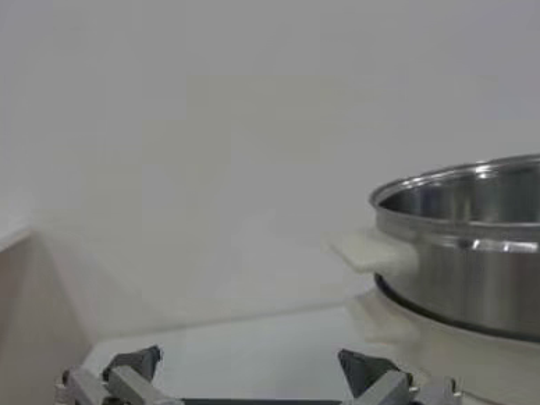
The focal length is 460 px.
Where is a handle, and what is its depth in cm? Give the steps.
Location: (372, 252)
Opposite edges: (334, 251), (415, 251)
Apparent size = 415 - 334 = 81 px
Physical size ~ 6.3 cm
Depth = focal length * physical size / apparent size = 460 * 6.3 / 81 = 35.8 cm
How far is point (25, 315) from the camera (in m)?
0.760
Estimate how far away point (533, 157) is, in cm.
49.0
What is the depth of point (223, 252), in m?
0.714
